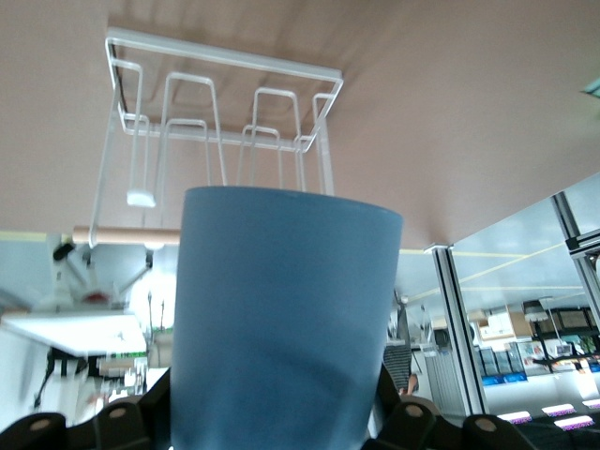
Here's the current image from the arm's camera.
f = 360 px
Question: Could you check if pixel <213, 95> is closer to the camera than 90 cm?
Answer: Yes.

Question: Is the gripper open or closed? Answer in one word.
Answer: Open

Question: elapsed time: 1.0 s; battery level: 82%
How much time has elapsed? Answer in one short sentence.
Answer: The elapsed time is 1.0 s.

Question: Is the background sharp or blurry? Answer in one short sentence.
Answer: The background looks somewhat soft and blurry.

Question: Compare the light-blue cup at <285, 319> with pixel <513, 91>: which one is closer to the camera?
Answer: light-blue cup at <285, 319>

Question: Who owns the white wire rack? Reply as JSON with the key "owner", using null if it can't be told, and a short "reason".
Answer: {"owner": null, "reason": "The photo doesn't show who owns the rack."}

